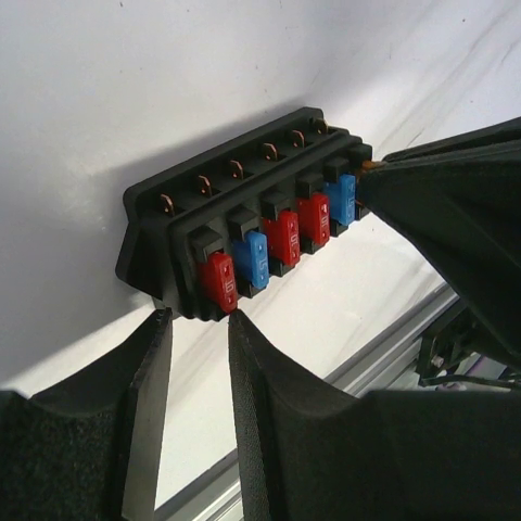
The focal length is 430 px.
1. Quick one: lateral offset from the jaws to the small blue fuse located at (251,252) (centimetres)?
2.2 cm to the right
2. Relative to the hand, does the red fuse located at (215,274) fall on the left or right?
right
